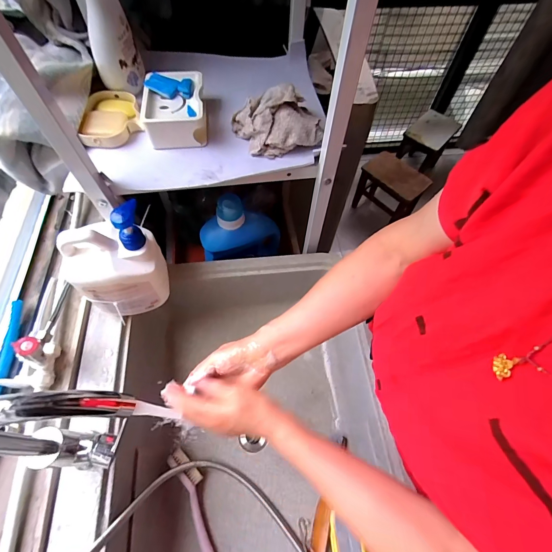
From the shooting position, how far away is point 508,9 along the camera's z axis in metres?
1.510

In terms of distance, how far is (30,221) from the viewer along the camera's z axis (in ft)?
2.187

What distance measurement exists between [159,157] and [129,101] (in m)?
0.143

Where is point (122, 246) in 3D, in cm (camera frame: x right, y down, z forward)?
(-24.7, -4.8, 50.9)

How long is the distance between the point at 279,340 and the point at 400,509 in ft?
0.722

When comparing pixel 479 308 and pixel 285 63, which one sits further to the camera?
pixel 285 63

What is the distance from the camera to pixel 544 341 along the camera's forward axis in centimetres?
19.0

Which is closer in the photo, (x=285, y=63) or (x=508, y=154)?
(x=508, y=154)

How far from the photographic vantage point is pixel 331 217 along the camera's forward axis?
1184 mm

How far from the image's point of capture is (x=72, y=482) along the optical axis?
48.5 centimetres

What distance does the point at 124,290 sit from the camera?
0.537m

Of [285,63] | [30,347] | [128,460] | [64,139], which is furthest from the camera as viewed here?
[285,63]

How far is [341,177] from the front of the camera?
1.066m

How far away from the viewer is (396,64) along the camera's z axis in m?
1.609

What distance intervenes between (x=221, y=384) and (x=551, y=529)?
0.332 metres

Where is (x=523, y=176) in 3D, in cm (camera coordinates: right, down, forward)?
(16.9, -6.8, 21.5)

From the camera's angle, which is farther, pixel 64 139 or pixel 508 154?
pixel 64 139

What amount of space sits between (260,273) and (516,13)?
6.362ft

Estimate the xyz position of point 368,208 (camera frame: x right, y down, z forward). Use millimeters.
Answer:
(558, -410, 1905)

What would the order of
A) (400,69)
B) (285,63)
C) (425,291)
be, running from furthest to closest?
(400,69)
(285,63)
(425,291)

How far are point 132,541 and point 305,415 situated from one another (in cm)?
40.1

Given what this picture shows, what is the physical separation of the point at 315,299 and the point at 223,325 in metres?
0.468

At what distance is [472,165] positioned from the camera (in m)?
0.275
